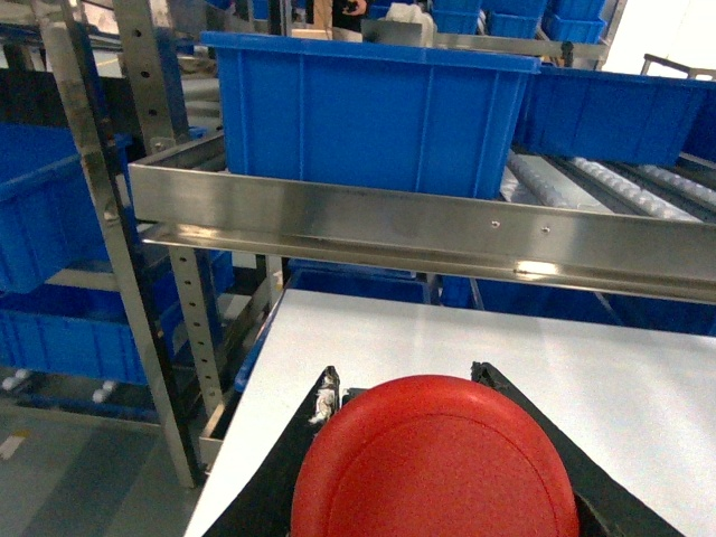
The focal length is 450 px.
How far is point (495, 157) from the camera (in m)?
0.489
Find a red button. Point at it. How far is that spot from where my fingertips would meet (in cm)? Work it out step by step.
Where the fingertips would meet: pixel (407, 382), depth ≈ 10.0 cm
Red button: pixel (435, 461), depth ≈ 6.3 cm
Ahead = object depth − fingertip depth = 6.3 − 10.0 = -3.7 cm
Right of the fingertips ≈ 0.1 cm
Down from the fingertips ≈ 0.3 cm
Distance = √(ahead² + right² + down²) = √((-3.7)² + 0.1² + 0.3²) = 3.7 cm
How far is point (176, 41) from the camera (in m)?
0.600
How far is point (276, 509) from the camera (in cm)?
6.0
